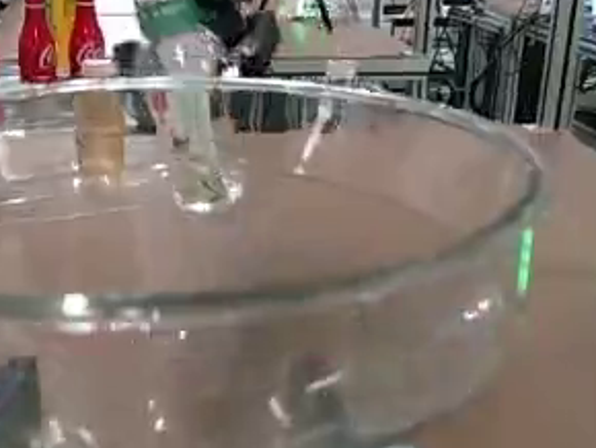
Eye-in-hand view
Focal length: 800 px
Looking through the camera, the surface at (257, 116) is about 7 in away.
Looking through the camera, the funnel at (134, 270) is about 7 in away.
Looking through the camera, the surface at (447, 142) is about 6 in away.
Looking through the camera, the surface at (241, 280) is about 7 in away.
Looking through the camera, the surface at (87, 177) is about 7 in away.
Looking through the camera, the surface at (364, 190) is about 7 in away.
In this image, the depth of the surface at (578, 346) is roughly 31 in.
